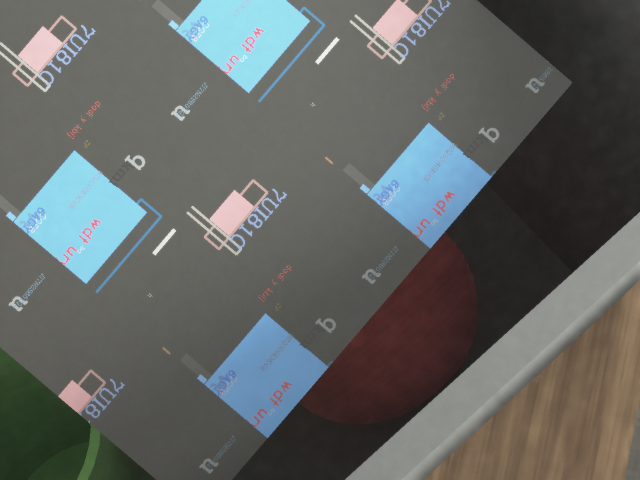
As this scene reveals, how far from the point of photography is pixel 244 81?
0.360 metres

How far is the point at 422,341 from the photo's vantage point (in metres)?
0.462

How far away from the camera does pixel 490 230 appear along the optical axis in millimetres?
549

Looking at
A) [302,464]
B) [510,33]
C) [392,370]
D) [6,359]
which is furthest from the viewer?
[302,464]

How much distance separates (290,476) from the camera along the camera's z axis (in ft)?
1.711

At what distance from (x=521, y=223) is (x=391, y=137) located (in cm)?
20.0

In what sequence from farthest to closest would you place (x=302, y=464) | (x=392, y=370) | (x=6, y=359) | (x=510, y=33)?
(x=302, y=464) → (x=392, y=370) → (x=6, y=359) → (x=510, y=33)

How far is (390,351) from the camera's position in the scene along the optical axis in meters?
0.459

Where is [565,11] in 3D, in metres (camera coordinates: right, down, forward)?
(0.070, -0.066, 0.397)

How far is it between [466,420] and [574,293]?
39mm

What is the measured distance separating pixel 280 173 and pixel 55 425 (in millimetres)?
144

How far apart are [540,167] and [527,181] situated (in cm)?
2.1

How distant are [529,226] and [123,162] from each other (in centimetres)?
23.1

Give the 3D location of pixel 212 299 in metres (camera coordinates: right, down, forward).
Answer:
(-0.028, 0.016, 0.362)

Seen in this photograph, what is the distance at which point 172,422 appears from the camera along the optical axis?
1.190 feet

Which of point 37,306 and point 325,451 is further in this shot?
point 325,451

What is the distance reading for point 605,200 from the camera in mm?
469

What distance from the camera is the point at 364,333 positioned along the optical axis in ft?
1.501

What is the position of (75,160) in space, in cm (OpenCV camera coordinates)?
(-6.4, -2.1, 36.1)

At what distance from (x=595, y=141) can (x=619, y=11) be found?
77 mm

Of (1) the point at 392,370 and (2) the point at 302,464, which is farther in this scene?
(2) the point at 302,464

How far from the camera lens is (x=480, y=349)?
1.758 ft

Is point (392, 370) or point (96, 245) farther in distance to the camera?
point (392, 370)
